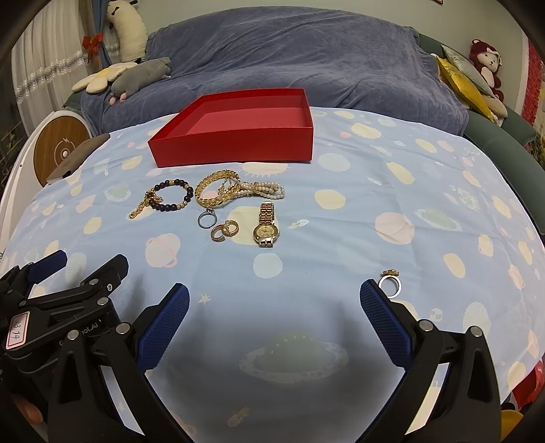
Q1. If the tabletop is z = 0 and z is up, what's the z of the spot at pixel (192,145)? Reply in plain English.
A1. Its height is 0.030 m.

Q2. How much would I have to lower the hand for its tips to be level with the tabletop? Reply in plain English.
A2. The drop is 0.035 m.

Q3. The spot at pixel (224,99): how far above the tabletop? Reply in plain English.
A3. Its height is 0.031 m.

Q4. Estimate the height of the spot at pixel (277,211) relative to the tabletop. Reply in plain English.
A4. It's 0.000 m up.

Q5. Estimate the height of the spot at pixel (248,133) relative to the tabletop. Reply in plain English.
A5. Its height is 0.044 m.

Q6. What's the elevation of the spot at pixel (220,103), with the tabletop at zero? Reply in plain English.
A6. Its height is 0.021 m.

